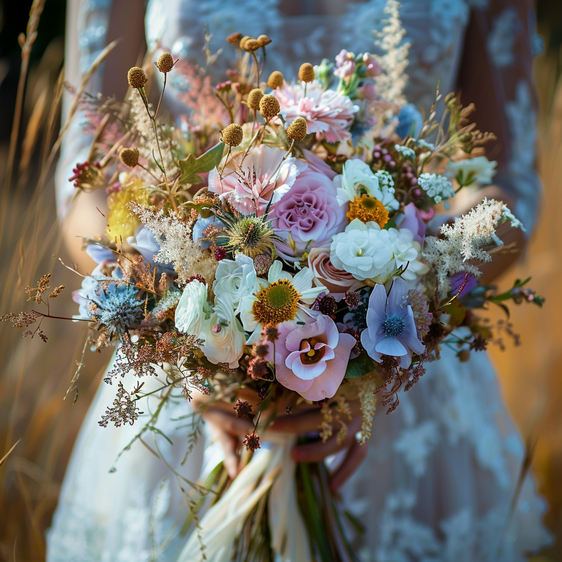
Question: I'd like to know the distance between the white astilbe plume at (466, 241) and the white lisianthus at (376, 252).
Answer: Approx. 2.6 inches

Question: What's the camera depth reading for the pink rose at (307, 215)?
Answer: Approx. 20.6 inches

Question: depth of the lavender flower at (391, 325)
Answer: Approx. 20.1 inches

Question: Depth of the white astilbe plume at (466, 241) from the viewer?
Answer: Approx. 20.6 inches

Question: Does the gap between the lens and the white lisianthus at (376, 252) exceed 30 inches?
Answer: No

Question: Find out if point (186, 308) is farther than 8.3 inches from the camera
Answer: Yes

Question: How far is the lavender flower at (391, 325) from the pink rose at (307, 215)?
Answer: Approx. 3.8 inches

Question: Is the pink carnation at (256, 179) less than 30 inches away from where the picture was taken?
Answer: Yes

